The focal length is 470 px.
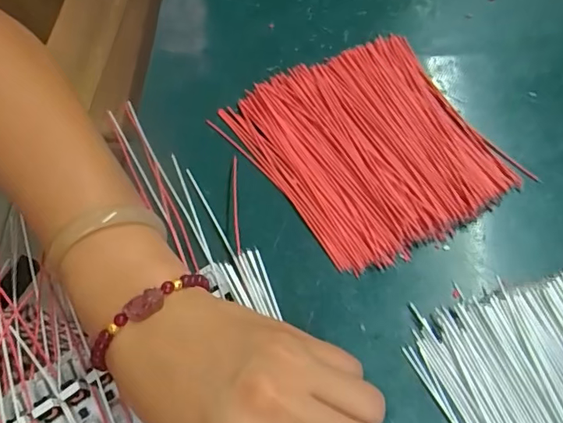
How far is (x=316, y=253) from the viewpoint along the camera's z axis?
28.8cm

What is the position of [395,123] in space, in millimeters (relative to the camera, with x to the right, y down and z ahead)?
(75, -58, 313)

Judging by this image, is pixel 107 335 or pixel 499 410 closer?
pixel 107 335

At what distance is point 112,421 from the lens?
246 millimetres

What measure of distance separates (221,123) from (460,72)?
175 millimetres

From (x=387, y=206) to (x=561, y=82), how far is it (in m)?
0.163

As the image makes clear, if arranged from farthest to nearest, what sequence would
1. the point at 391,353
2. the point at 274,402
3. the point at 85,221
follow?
the point at 391,353 → the point at 85,221 → the point at 274,402

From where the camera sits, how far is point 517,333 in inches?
9.90

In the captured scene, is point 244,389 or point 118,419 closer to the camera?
point 244,389

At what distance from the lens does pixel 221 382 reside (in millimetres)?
186

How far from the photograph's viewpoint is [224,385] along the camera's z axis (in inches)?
7.27

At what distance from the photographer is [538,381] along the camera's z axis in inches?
9.51

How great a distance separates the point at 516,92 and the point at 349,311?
0.643ft

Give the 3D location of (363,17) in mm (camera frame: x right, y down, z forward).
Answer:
(64, -151, 370)

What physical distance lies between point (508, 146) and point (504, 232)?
6.4 centimetres

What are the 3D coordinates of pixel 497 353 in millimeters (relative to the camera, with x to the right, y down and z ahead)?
(114, 75, 250)

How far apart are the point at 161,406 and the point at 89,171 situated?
12.7cm

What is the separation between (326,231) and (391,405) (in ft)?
0.342

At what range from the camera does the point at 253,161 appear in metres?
0.320

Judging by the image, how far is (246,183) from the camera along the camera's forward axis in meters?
0.314

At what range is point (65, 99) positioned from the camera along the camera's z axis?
0.272 meters

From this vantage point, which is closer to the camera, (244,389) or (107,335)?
(244,389)

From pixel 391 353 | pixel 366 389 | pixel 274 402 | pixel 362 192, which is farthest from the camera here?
pixel 362 192
